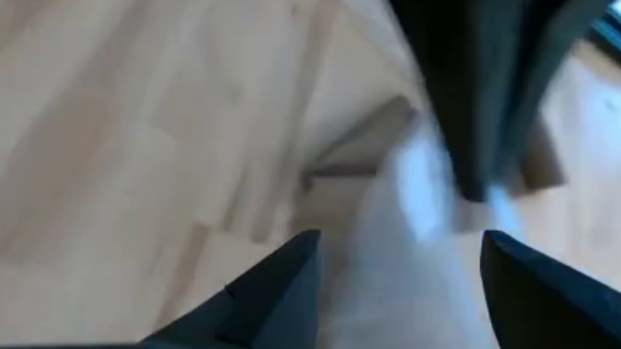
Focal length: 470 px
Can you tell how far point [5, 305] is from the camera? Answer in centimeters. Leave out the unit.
21

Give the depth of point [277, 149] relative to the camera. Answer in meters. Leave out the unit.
0.30

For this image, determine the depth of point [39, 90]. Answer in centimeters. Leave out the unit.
25

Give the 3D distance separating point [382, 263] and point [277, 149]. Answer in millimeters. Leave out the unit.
99

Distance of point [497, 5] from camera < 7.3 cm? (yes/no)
no

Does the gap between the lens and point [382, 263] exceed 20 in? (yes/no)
no

